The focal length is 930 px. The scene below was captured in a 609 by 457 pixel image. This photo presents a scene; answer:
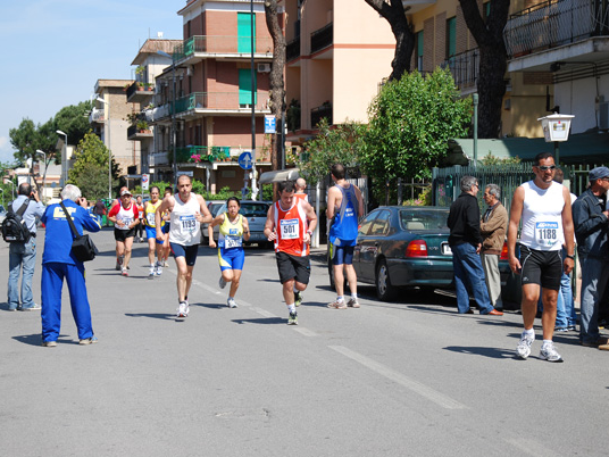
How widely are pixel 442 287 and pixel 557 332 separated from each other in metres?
3.07

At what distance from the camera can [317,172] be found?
30.1m

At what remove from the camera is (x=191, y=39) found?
67155mm

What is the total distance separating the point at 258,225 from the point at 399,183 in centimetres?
835

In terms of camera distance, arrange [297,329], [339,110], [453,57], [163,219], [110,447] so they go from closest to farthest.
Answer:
[110,447] → [297,329] → [163,219] → [453,57] → [339,110]

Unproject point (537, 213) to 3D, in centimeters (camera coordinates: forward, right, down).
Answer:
(917, 229, -15)

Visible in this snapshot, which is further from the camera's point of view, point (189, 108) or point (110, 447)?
point (189, 108)

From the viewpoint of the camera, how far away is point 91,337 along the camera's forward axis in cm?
1039

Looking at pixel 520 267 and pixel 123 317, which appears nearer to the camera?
pixel 520 267

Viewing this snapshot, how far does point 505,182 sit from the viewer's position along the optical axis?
17532 millimetres

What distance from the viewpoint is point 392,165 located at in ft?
76.8

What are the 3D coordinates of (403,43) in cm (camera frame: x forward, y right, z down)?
(2544, 271, -504)

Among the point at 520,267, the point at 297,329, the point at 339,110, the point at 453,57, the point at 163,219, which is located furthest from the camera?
the point at 339,110

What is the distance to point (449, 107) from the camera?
23296mm

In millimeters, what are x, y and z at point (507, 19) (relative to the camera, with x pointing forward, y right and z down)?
(24896, 5408, -5560)

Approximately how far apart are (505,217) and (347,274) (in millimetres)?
2464

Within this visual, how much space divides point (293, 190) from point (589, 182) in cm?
366

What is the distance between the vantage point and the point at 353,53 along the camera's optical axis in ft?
130

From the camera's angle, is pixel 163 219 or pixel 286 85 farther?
pixel 286 85

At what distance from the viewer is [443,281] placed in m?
14.3

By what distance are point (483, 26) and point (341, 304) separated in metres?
11.8

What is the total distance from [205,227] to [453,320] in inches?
823

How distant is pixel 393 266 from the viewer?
574 inches
